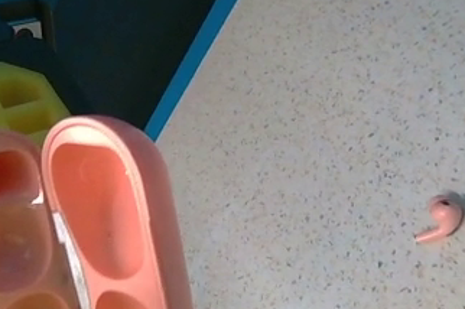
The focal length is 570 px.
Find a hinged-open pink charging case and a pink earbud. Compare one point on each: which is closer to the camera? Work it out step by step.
Hinged-open pink charging case: at (59, 237), depth ≈ 10.5 cm
Pink earbud: at (444, 208), depth ≈ 31.5 cm
Depths: 10.5 < 31.5
Answer: hinged-open pink charging case
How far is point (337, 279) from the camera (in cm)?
38.1
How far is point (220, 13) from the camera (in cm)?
69.1
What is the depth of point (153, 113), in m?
0.764
